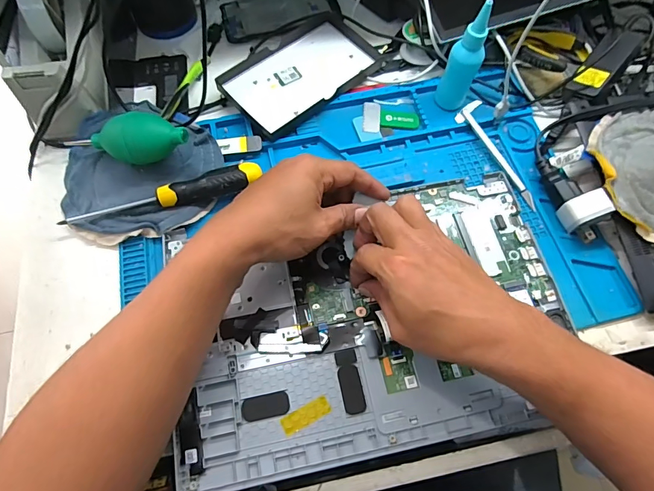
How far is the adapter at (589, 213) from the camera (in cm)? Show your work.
Edge pixels: (559, 221), (609, 197)
Real size across the line of sight ≈ 5.5 cm
Size in pixels = √((609 − 559)² + (221 − 197)²) = 55 px
Focal length ≈ 400 px
Depth = focal length × real size / size in pixels = 400 × 5.5 / 55 = 40.0 cm
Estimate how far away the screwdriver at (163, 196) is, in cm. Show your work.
Edge pixels: (58, 224), (257, 165)
Real size across the line of sight ≈ 20.8 cm
Size in pixels = √((257 − 58)² + (224 − 165)²) = 208 px
Depth = focal length × real size / size in pixels = 400 × 20.8 / 208 = 40.0 cm
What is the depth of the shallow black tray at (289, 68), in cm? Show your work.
Edge pixels: (241, 113), (358, 34)
Real size across the line of sight ≈ 17.0 cm
Size in pixels = √((358 − 241)² + (113 − 34)²) = 141 px
Depth = focal length × real size / size in pixels = 400 × 17.0 / 141 = 48.2 cm
